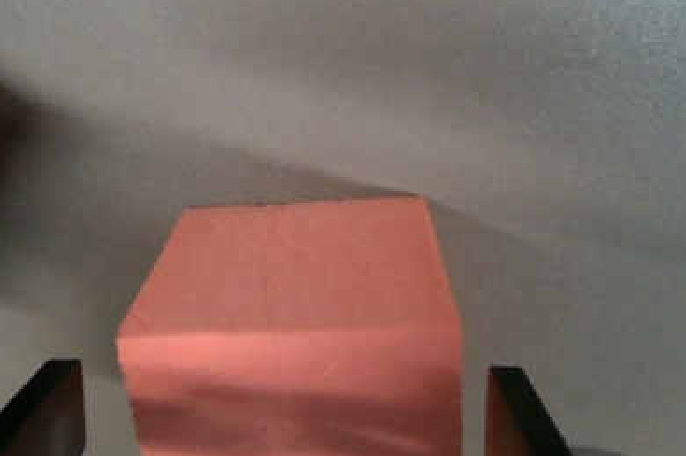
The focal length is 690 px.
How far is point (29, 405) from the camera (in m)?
0.13
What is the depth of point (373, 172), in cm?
17.6
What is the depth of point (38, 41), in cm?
16.6
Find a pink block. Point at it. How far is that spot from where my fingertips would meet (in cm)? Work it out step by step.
Where the fingertips would meet: pixel (286, 400), depth ≈ 16.4 cm
Pink block: pixel (290, 336), depth ≈ 12.2 cm
Ahead = object depth − fingertip depth = 12.2 − 16.4 = -4.2 cm
Right of the fingertips ≈ 0.3 cm
Down from the fingertips ≈ -2.7 cm
Straight-line distance = √(ahead² + right² + down²) = √((-4.2)² + 0.3² + (-2.7)²) = 5.0 cm
